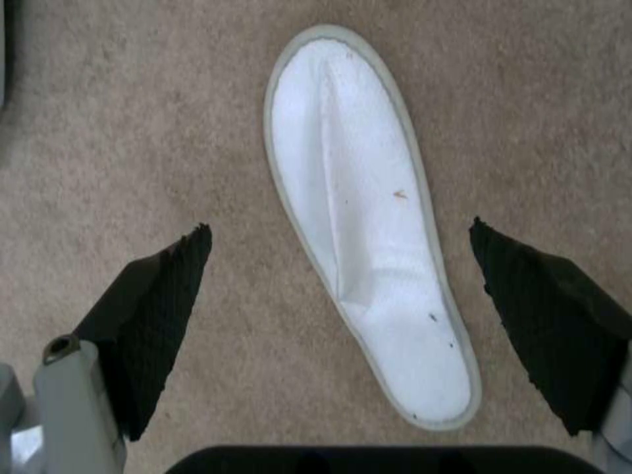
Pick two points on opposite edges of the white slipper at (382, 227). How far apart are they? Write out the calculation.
Physical span ≈ 10.4 cm
Endpoints: (305, 249), (433, 214)
Span in the image = √((433 − 305)² + (249 − 214)²) = 133 px
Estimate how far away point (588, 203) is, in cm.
20.4
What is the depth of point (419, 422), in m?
0.28
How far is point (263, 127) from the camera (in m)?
0.26
